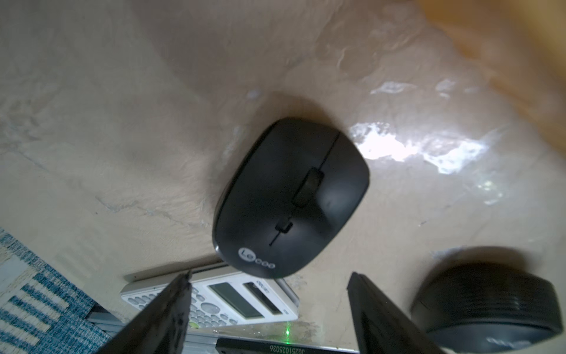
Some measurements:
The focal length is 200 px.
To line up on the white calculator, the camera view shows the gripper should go down.
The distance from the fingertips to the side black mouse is 0.043 metres.
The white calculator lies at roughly 0.167 metres from the camera.
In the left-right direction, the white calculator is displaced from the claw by 0.034 metres to the left.
